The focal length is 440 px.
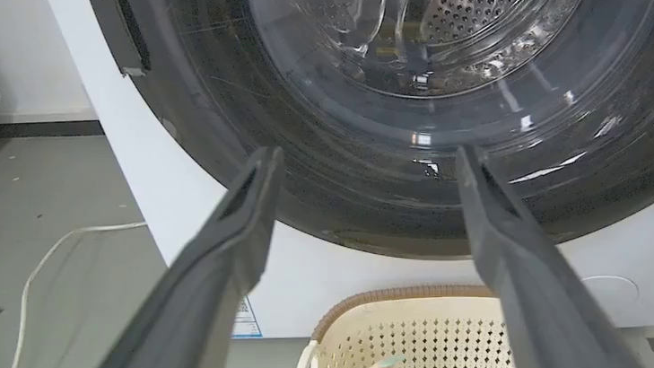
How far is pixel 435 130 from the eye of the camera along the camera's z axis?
15.70 inches

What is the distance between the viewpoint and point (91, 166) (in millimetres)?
1047

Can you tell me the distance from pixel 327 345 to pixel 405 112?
0.26 metres

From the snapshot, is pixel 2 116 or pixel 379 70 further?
pixel 2 116

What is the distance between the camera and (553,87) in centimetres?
35.8

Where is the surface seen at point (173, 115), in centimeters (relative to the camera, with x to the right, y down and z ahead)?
(-11.7, -5.3, 34.8)

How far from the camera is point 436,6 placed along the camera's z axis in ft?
1.13

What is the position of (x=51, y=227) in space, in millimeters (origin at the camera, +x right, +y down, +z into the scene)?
(-521, 80, 902)

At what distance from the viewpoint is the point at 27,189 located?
1012 mm

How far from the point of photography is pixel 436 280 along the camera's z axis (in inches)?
19.63

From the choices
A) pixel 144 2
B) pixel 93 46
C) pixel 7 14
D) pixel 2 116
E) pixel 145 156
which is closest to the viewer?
pixel 144 2

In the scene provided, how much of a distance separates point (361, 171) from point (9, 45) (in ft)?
3.23

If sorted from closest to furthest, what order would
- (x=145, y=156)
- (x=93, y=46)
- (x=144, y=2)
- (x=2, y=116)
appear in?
(x=144, y=2), (x=93, y=46), (x=145, y=156), (x=2, y=116)

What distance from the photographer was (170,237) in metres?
0.49

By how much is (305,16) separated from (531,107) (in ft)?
0.70

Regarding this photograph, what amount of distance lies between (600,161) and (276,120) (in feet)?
0.88

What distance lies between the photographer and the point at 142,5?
29.4 cm

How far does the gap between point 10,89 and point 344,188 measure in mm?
1039

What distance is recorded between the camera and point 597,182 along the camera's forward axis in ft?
1.12

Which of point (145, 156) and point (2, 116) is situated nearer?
point (145, 156)

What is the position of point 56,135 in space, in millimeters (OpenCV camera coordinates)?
(-679, -124, 1171)

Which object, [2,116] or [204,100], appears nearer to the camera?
[204,100]

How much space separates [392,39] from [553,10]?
0.452ft
